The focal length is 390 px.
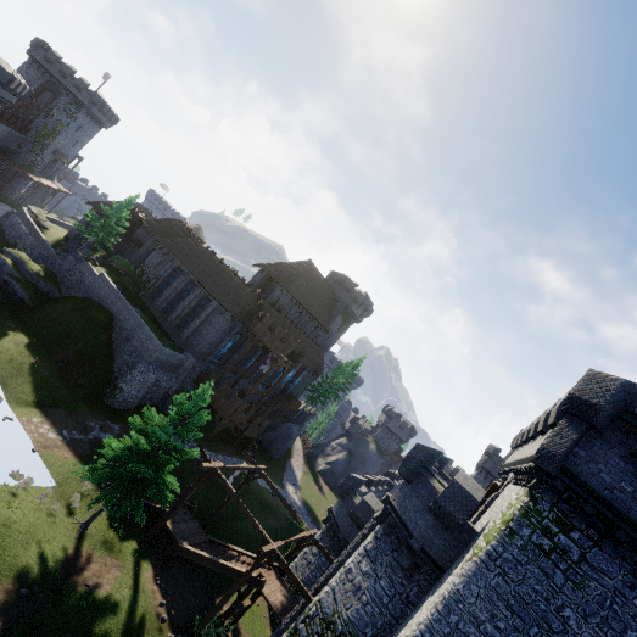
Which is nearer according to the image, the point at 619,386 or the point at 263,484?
the point at 619,386

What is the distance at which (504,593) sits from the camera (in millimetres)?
11751

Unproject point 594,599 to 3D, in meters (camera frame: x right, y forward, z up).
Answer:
(8.28, 10.93, -8.42)

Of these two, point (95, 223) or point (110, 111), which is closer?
point (95, 223)

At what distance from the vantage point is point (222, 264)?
45734 mm

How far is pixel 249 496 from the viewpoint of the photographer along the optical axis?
1591 inches

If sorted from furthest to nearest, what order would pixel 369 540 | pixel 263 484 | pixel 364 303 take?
pixel 364 303 → pixel 263 484 → pixel 369 540

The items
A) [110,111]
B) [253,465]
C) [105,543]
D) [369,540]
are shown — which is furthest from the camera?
[110,111]

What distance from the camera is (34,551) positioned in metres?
19.8

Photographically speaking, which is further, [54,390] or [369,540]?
[54,390]

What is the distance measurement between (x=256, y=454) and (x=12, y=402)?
95.5ft

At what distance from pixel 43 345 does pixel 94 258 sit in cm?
1480

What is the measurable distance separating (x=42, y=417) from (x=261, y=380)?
1734 centimetres

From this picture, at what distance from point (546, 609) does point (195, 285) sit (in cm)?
4063

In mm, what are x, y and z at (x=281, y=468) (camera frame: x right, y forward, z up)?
(-5325, 58134, -22510)

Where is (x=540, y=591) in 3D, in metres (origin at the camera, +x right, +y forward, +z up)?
(6.90, 11.46, -8.48)

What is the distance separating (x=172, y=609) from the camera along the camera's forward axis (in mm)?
22380

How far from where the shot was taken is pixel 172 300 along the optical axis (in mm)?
44223

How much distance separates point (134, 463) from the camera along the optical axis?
71.5ft

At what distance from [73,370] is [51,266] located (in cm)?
1764

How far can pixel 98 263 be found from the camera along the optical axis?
47999 millimetres

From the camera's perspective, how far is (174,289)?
146 feet

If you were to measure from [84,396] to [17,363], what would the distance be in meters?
5.38
